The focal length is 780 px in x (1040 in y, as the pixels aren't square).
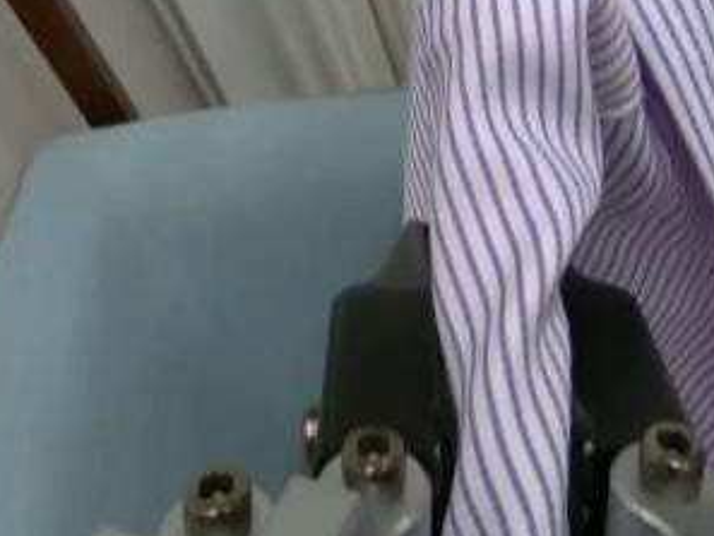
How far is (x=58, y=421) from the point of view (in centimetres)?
60.4

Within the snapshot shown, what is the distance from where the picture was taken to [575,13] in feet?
0.40

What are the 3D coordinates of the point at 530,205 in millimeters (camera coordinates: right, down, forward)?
(26, -7, 116)

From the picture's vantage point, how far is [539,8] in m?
0.12

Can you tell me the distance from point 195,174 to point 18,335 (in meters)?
0.19

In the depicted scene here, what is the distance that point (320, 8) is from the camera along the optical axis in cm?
125.9

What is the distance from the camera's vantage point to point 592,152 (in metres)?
0.12

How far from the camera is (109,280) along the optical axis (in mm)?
693

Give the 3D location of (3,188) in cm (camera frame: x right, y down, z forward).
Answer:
(-33.2, -5.6, 74.8)

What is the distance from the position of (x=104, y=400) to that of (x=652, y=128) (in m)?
0.56

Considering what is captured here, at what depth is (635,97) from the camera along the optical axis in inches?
5.23

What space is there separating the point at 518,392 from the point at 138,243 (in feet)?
2.15

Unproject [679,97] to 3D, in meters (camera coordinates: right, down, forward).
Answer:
(0.055, -0.022, 0.131)

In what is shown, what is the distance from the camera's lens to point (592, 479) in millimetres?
103

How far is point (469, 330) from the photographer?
0.366ft
